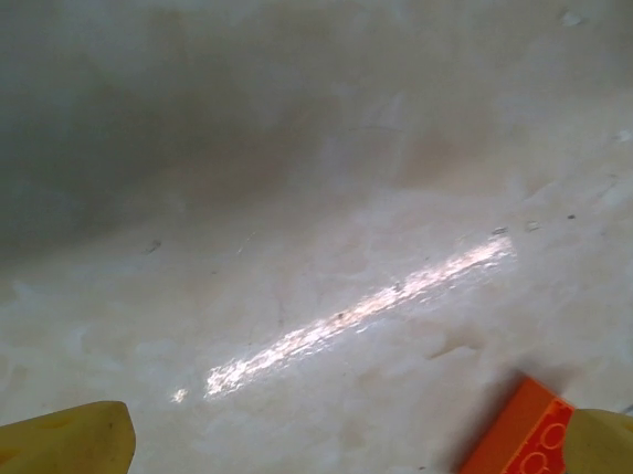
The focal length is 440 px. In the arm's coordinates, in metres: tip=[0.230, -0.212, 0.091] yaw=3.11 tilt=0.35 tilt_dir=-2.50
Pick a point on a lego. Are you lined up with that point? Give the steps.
Lego: at (515, 459)
Spot straight below the gripper: (292, 308)
Error right in the image: about 0.094 m
Error up in the image: about -0.073 m
Image right, in the arm's axes = (cos(yaw), sin(yaw)) = (cos(3.11), sin(3.11)) = (-1.000, 0.032)
Image up, in the arm's axes = (-sin(yaw), cos(yaw)) = (-0.032, -1.000)
Move = error right * image right + error up * image up = 0.094 * (-1.000, 0.032) + (-0.073) * (-0.032, -1.000) = (-0.092, 0.076) m
Goal = tip + move = (0.230, -0.212) + (-0.092, 0.076) = (0.138, -0.136) m
Length of the move = sqrt((-0.092)^2 + 0.076^2) = 0.119 m
Lined up (within 0.02 m)? 0.119 >= 0.02, so no
